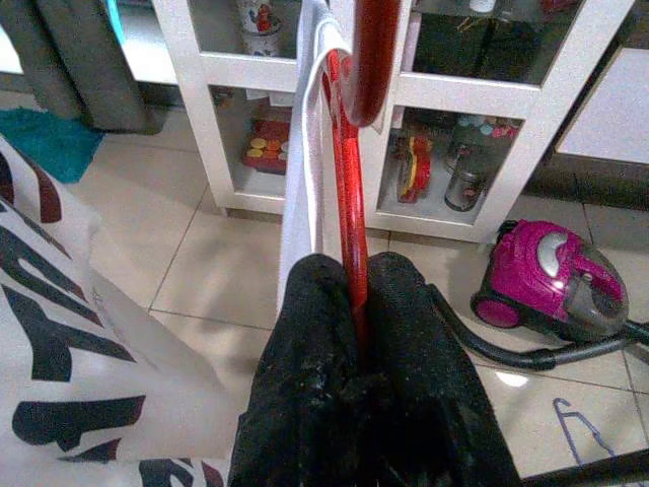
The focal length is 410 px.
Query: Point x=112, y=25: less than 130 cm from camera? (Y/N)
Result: Y
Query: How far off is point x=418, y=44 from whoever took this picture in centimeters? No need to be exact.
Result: approx. 67 cm
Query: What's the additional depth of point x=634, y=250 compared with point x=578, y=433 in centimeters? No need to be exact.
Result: approx. 23 cm
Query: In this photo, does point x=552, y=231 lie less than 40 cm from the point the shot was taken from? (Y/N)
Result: N
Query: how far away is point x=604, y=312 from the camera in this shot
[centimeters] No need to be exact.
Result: approx. 80 cm
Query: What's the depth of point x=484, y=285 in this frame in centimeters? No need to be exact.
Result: approx. 90 cm
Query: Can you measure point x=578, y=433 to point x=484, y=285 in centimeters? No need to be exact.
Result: approx. 33 cm
